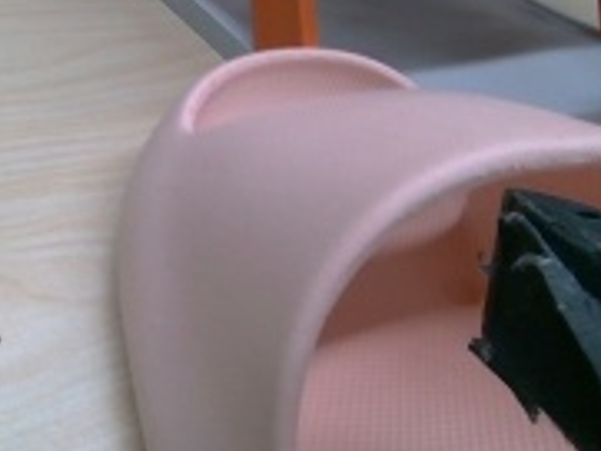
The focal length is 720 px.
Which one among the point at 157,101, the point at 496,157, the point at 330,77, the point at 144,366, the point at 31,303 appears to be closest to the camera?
the point at 496,157

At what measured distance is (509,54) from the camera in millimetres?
378

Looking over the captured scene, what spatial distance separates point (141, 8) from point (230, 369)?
0.878ft

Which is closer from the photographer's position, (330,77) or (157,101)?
(330,77)

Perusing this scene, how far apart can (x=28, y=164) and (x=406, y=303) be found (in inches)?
4.75

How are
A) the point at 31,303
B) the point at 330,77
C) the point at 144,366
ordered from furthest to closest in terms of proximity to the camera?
1. the point at 330,77
2. the point at 31,303
3. the point at 144,366

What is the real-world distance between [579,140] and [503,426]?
0.086 meters

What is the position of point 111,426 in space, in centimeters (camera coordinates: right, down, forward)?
(-4.1, 4.4, 15.5)

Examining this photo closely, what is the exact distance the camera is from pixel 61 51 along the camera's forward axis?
10.98 inches

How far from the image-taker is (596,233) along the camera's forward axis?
0.094 meters

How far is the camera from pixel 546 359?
94 mm

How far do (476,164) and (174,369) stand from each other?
0.070 metres

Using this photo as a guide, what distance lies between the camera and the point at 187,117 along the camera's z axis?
7.59 inches

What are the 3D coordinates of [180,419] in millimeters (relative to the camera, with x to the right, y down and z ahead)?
(-22, 36, 134)

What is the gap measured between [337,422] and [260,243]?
0.243ft

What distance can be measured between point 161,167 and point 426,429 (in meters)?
0.090

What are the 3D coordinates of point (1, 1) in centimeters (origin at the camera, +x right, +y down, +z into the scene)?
(-13.3, -10.0, 30.0)

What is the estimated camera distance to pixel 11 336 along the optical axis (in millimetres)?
164

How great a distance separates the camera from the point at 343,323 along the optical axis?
0.199 metres

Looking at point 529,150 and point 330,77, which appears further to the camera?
point 330,77

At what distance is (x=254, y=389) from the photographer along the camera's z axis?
10.4cm

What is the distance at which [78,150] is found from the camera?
229mm

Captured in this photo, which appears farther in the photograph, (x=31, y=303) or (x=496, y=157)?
(x=31, y=303)
